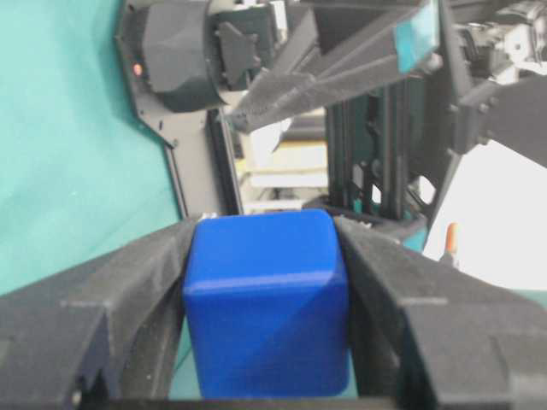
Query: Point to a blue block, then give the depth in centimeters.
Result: x=266, y=300, 13.3 centimetres
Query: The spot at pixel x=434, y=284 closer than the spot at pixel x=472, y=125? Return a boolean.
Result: True
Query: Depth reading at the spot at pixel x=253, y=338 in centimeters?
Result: About 13.6 centimetres.
